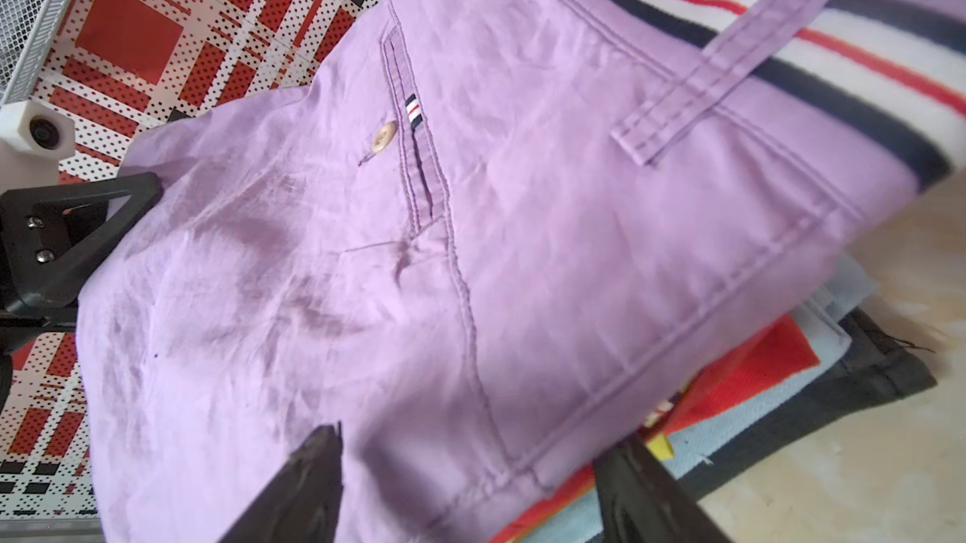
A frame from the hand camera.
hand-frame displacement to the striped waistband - Right by 76 mm, then up by 77 mm, then forward by 6 mm.
